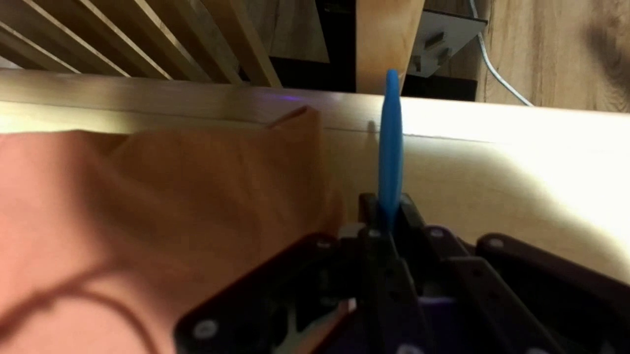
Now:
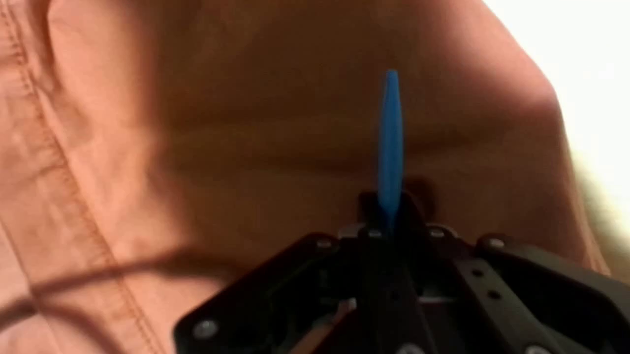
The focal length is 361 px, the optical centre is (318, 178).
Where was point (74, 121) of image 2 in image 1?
out of view
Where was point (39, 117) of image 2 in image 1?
out of view
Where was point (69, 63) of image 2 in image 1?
out of view
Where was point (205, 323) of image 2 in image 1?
on the gripper
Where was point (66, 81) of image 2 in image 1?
out of view
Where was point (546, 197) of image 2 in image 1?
out of view
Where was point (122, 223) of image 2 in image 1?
out of view
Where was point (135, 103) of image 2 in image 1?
out of view
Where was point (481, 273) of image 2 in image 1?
on the gripper
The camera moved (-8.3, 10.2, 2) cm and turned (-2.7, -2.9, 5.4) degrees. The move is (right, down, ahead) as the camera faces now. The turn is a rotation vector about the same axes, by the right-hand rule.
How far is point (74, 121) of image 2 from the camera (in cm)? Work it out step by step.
Same point in image 1: out of view, so can't triangulate
Depth by eye ≈ 18.9 cm
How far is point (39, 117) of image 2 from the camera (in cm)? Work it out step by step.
Same point in image 1: out of view, so can't triangulate
Depth by eye ≈ 18.9 cm
